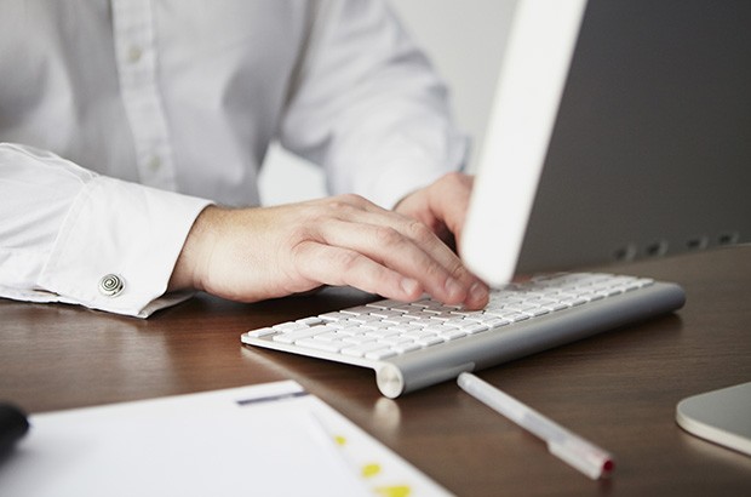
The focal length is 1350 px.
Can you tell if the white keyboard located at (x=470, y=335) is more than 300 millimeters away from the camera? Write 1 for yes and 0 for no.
1

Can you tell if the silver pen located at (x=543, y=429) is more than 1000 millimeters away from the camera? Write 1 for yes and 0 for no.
0

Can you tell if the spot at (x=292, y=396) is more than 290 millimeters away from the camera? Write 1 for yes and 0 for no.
1

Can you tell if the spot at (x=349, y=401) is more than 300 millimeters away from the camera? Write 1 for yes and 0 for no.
1

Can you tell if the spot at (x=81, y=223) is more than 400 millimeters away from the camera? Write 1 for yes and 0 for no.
1

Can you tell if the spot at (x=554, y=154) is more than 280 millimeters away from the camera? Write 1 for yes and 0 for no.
1

